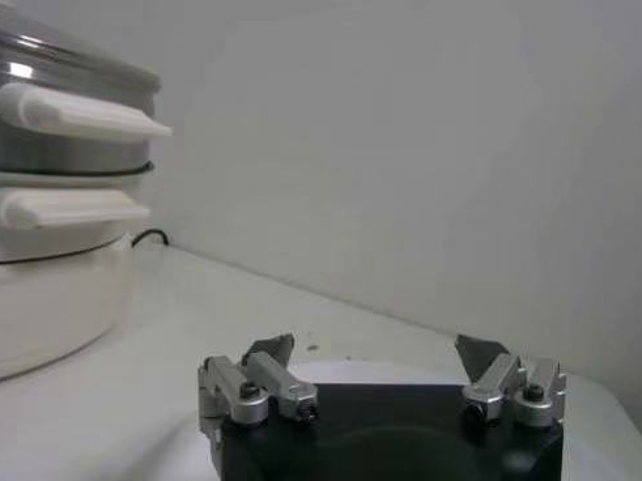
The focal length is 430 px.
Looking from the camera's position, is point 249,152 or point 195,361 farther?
point 249,152

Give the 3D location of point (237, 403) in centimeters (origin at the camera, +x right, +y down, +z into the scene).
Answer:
(-2.7, 5.3, 14.2)

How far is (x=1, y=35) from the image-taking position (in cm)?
23.9

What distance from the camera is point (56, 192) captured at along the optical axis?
0.275 metres

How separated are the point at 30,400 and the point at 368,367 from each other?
0.251 meters

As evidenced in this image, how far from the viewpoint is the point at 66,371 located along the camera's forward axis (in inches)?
13.24

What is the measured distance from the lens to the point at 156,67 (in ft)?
2.063

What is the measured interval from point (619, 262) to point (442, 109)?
270 mm

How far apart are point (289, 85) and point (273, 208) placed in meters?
0.164

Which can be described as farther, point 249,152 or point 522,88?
point 249,152

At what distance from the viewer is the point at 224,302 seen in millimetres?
512

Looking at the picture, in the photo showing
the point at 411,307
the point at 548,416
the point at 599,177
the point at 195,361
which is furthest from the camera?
the point at 411,307

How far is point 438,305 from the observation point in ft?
1.784

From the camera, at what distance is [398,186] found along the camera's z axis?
0.534 meters

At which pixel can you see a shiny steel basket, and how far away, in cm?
[24, 132], 25.8 cm

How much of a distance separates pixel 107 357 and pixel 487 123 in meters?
0.451

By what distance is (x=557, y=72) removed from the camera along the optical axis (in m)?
0.449

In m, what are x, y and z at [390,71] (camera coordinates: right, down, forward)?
(0.085, -0.206, 0.515)
